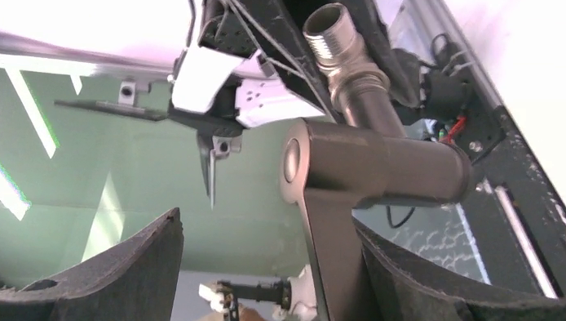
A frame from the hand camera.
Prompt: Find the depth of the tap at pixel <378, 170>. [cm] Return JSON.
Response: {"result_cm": 11.7}

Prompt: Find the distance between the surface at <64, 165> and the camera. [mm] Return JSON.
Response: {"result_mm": 1425}

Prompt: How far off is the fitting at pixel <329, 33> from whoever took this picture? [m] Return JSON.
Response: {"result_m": 0.146}

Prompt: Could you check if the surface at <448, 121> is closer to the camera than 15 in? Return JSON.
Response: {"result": false}

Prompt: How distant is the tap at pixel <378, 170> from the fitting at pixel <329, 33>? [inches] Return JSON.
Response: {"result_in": 2.5}

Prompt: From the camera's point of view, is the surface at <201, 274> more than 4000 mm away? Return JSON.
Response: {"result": false}

